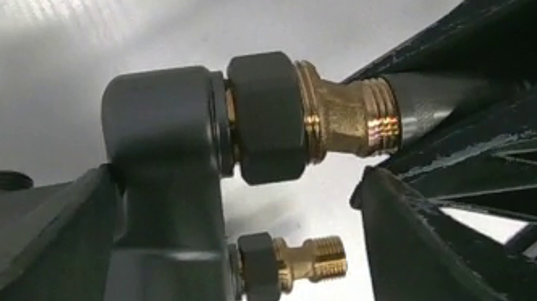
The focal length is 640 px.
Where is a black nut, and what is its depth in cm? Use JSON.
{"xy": [266, 83], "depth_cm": 14.9}
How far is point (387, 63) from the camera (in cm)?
17.0
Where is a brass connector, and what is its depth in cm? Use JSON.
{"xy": [351, 118], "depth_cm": 15.5}
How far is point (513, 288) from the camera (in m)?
0.081
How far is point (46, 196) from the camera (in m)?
0.175
